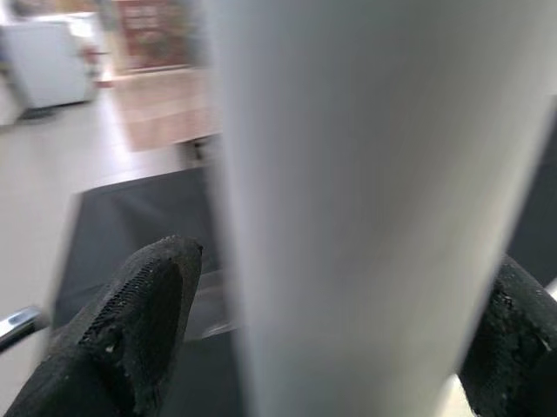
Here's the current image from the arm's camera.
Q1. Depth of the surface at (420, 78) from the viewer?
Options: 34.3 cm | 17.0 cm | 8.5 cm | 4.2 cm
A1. 4.2 cm

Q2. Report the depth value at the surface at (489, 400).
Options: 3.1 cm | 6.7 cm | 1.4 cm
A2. 6.7 cm

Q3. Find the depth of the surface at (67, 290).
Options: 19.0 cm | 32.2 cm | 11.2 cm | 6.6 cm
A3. 32.2 cm

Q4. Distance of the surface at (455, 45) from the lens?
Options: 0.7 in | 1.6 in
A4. 1.6 in

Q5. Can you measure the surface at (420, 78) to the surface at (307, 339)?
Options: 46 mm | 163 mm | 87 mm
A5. 46 mm

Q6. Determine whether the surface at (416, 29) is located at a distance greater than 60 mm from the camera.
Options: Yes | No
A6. No

